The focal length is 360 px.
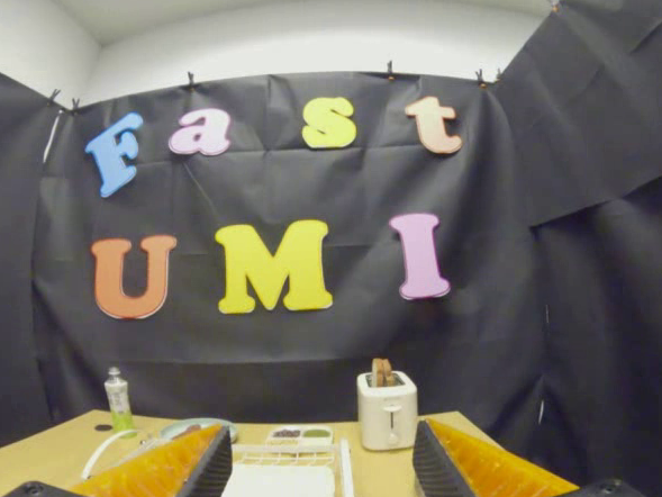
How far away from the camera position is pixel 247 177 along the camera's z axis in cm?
117.5

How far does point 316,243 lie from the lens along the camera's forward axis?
1.135 meters

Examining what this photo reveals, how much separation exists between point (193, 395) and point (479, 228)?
1.119 meters

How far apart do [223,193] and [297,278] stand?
408mm

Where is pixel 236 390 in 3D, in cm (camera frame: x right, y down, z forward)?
(-28.9, 48.9, 99.5)

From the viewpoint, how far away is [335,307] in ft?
3.528

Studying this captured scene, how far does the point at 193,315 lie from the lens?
1.051 m

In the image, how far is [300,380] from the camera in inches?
39.98

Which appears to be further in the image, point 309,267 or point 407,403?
point 309,267

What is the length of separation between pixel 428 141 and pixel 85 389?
5.166 ft

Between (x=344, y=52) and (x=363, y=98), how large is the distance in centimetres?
37.6

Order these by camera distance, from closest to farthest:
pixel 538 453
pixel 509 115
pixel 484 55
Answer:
pixel 538 453, pixel 509 115, pixel 484 55

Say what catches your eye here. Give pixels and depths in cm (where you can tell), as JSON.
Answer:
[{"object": "bluish dish", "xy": [193, 426]}, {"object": "small bottle", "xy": [117, 399], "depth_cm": 70.1}, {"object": "small tray", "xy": [300, 433], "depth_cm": 79.1}, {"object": "white toaster", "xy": [387, 409], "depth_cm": 69.2}, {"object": "white wire dish rack", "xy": [292, 489]}]

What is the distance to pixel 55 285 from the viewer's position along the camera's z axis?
0.986m

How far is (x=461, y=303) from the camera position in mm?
1089

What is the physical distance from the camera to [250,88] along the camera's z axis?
1272 millimetres

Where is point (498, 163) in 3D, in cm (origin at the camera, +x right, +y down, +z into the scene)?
(61.5, -37.5, 120.9)

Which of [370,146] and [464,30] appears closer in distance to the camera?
[370,146]
